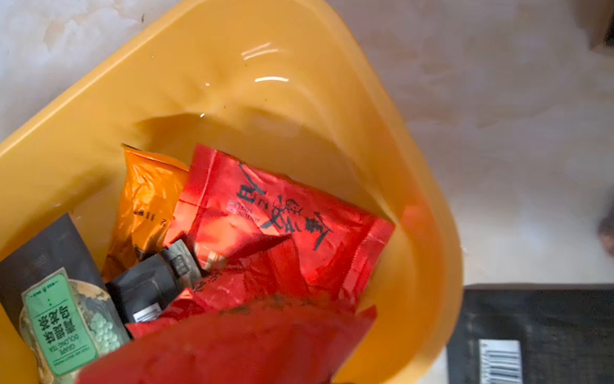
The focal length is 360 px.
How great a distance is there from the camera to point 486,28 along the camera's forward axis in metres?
0.200

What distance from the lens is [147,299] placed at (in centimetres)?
16.6

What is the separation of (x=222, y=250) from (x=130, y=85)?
0.087 m

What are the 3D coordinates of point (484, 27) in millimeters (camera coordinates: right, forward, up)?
(85, 200, 75)

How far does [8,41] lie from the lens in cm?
23.1

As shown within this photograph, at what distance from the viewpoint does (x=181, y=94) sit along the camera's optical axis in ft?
0.608

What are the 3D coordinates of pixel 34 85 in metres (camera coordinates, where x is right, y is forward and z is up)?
(-0.193, 0.226, 0.071)

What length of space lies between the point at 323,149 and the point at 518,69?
0.098 meters

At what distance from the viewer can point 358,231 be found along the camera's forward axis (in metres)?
0.181

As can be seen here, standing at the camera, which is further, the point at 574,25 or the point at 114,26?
the point at 114,26

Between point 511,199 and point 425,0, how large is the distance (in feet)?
0.341

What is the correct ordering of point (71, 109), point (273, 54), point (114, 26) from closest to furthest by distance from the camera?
point (71, 109) → point (273, 54) → point (114, 26)

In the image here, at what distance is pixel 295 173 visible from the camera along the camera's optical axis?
0.199 metres

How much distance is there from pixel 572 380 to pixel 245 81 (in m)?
0.206

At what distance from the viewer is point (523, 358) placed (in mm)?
184

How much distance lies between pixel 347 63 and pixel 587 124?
124 mm

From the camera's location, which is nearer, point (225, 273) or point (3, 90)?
point (225, 273)

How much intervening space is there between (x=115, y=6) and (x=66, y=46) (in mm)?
44

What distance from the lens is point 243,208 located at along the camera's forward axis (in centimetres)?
17.2

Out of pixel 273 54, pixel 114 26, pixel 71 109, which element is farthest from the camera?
pixel 114 26

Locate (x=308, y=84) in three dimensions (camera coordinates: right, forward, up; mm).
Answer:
(-1, 191, 51)

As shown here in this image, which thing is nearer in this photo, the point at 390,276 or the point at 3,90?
the point at 390,276

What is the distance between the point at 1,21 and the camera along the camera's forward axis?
9.18 inches
